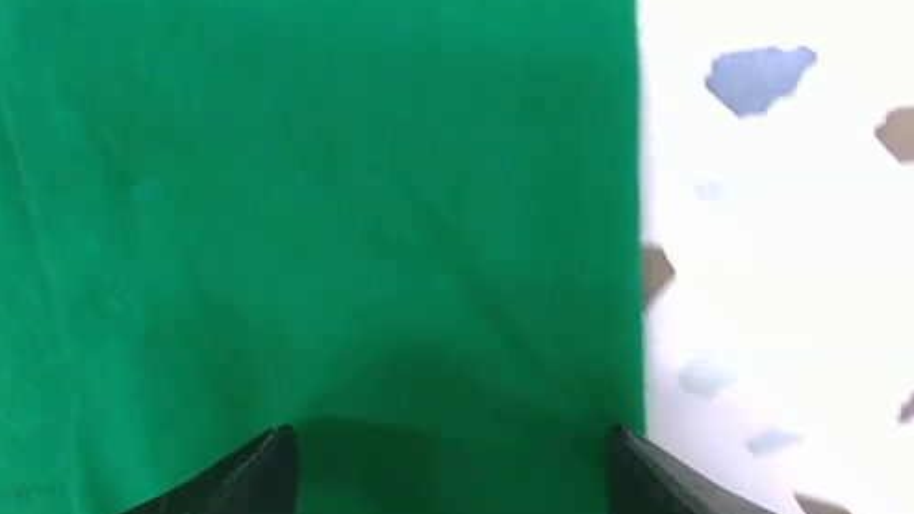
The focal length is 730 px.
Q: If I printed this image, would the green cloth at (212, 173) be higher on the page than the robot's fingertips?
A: Yep.
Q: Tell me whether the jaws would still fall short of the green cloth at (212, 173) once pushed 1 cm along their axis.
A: Yep.
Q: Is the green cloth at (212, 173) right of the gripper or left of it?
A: I'm going with left.
